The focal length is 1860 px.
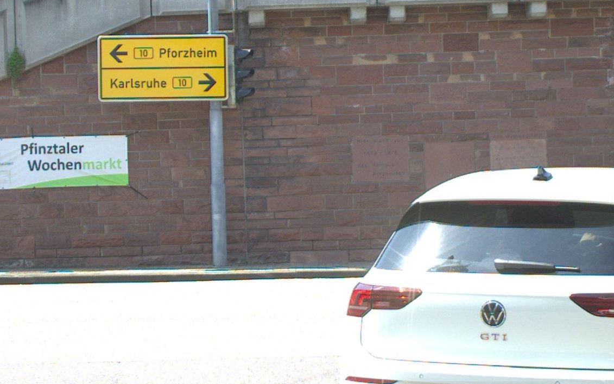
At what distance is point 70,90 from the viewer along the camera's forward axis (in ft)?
95.5

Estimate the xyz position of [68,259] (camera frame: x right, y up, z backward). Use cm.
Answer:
(-378, -106, -2946)

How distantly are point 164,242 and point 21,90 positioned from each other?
330cm

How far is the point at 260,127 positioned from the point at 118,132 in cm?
225

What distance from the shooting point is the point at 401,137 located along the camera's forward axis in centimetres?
2957

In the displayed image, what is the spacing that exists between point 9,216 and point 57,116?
1.78 meters

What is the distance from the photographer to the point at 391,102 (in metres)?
29.6

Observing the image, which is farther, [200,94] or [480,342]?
[200,94]

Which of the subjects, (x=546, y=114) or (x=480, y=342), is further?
(x=546, y=114)

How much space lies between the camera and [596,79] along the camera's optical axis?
97.0 feet

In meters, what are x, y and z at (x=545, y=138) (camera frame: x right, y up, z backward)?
(3.79, 0.84, -29.58)

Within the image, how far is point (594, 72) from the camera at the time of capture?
29575mm

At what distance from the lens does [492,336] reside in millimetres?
7821

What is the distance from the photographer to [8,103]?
2958 cm

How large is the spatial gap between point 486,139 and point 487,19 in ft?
6.16

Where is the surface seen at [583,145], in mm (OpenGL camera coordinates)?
(4382, 738, -29585)

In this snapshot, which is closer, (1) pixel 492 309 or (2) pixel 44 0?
(1) pixel 492 309

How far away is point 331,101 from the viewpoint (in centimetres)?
2952

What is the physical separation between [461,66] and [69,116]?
6267mm

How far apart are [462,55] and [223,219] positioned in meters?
4.58

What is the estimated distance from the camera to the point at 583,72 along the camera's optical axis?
2959 centimetres
